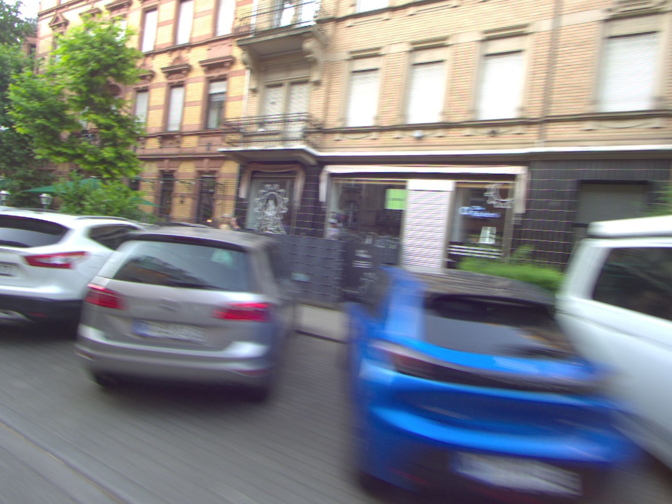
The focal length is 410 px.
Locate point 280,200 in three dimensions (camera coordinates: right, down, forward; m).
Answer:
(-1.97, -1.76, 14.66)

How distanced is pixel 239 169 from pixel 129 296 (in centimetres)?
1292

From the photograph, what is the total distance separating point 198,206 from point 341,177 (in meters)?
6.82

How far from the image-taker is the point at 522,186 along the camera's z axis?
10.8 m

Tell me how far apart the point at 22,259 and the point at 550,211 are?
35.2 ft

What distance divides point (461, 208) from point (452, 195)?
0.88m

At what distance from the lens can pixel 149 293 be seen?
3.37 metres

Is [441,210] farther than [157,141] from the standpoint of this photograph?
No

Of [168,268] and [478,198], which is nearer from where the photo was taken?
[168,268]

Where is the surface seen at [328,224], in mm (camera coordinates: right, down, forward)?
(-257, -859, 13810)

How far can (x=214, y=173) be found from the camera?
1661cm

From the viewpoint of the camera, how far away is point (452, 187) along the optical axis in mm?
11844

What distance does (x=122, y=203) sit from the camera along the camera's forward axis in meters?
13.0

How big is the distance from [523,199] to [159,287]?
9955 millimetres

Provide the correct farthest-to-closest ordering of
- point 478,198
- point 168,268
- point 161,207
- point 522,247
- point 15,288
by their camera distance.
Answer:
1. point 161,207
2. point 478,198
3. point 522,247
4. point 15,288
5. point 168,268

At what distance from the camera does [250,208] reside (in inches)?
609

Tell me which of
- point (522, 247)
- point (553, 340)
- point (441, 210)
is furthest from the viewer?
point (441, 210)

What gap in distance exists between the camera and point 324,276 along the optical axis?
9.47 meters

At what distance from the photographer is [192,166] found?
56.3ft

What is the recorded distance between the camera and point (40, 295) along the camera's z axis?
15.5 feet

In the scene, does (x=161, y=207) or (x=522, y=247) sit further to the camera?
(x=161, y=207)

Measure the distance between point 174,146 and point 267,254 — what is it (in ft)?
50.8

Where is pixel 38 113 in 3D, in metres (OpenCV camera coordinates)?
(-9.80, -4.39, 13.63)
